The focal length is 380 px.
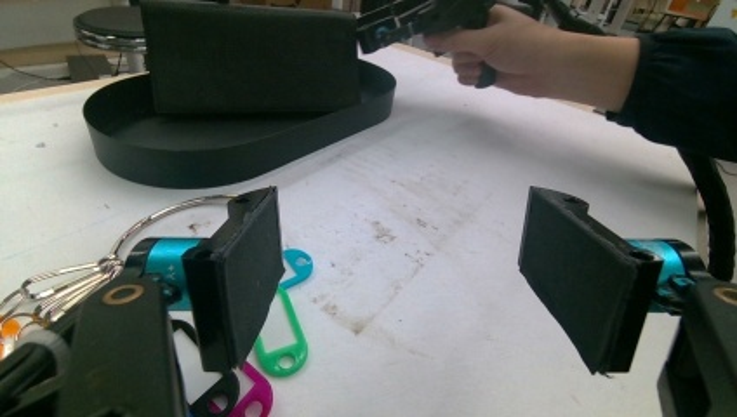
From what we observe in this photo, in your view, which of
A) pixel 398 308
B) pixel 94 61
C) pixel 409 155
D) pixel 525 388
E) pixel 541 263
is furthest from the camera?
pixel 94 61

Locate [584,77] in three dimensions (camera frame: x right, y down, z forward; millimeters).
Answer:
(192, -117, 334)

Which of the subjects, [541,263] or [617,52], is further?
[617,52]

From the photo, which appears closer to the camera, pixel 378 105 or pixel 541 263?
pixel 541 263

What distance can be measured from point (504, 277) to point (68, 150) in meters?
0.320

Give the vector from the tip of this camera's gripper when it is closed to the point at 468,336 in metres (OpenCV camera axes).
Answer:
(0.041, 0.057, 0.076)

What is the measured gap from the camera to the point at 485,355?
0.595 feet

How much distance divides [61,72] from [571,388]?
8.304 ft

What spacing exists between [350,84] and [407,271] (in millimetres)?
227

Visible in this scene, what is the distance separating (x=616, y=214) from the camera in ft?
0.985

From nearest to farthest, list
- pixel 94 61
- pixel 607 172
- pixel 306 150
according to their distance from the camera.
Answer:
pixel 306 150, pixel 607 172, pixel 94 61

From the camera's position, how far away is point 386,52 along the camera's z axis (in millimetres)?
616

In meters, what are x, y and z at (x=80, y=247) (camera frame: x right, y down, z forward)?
(-0.158, 0.021, 0.205)

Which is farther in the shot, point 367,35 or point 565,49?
point 367,35

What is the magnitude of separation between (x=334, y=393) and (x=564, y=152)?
1.113ft

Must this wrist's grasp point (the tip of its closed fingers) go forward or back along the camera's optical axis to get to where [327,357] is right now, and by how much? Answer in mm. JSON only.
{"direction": "forward", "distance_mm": 57}

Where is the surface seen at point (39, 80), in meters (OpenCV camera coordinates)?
(-1.582, -0.613, 1.797)

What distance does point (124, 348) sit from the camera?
0.052m

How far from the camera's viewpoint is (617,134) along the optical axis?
44.5cm

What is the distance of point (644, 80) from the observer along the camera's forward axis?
31.3cm

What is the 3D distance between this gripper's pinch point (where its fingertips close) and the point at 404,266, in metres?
0.113

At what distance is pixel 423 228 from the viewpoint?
0.834ft

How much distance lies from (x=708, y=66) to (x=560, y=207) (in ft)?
1.026

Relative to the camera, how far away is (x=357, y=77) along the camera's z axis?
37.7cm

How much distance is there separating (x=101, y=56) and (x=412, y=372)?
8.336 ft

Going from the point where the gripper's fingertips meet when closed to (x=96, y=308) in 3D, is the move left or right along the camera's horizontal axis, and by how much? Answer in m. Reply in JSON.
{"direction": "left", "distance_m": 0.054}

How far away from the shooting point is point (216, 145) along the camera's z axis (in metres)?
0.308
